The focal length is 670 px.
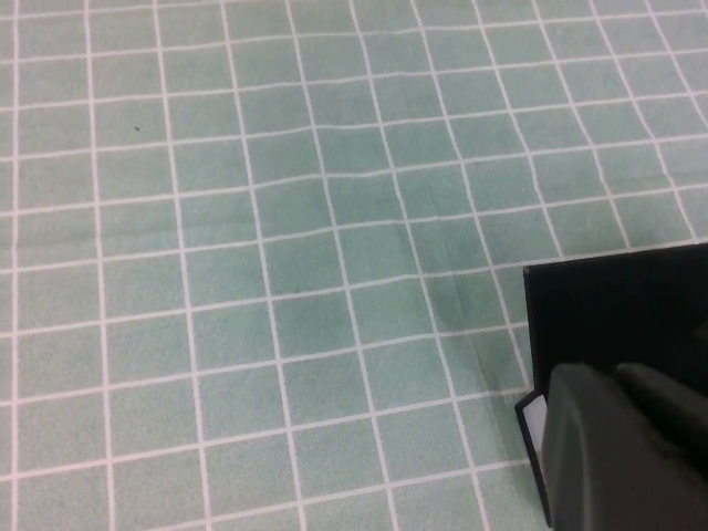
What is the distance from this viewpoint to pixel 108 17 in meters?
0.484

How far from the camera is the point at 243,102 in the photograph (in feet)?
1.514

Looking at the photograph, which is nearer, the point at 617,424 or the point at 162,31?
the point at 617,424

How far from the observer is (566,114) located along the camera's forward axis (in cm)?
48.0

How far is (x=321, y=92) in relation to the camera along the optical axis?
47.1 cm

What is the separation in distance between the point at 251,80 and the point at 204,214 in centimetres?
11.2

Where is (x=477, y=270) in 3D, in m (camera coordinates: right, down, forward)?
(0.080, -0.003, 0.420)

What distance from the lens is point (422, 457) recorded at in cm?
36.7

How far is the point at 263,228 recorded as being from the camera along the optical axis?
42.1 centimetres

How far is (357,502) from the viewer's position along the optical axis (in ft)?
1.164

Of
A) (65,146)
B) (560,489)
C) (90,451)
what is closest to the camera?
(560,489)

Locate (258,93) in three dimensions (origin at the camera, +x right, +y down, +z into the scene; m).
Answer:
(-0.064, -0.126, 0.465)

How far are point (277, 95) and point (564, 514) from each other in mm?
434

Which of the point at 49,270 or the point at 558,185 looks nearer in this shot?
the point at 49,270

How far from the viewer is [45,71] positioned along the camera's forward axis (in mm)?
459

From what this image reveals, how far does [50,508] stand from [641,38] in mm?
513

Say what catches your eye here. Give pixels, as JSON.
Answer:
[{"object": "glasses case", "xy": [614, 300]}]

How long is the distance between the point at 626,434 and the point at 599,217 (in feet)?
1.270
